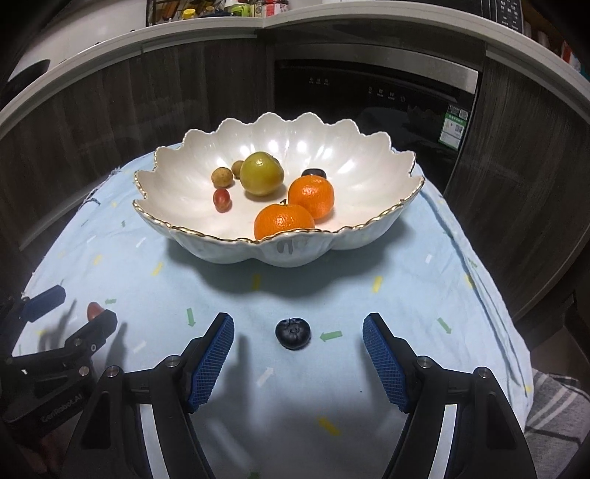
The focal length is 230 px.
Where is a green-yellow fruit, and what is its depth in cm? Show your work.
Pixel: (262, 178)
Opposite edges: (242, 185), (279, 162)
Span in pixels = sqrt((279 - 242)^2 + (185 - 162)^2) = 44 px
True span: about 4.5 cm
Depth = focal length * true span / span in pixels = 230 * 4.5 / 44 = 23.5 cm
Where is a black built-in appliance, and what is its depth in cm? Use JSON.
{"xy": [376, 96], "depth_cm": 39.0}
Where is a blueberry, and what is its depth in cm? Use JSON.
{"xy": [293, 332], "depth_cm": 13.5}
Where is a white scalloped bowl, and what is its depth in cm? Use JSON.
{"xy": [192, 236], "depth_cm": 11.2}
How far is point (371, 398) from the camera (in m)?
0.11
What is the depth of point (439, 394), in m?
0.05
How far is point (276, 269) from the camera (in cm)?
18.2
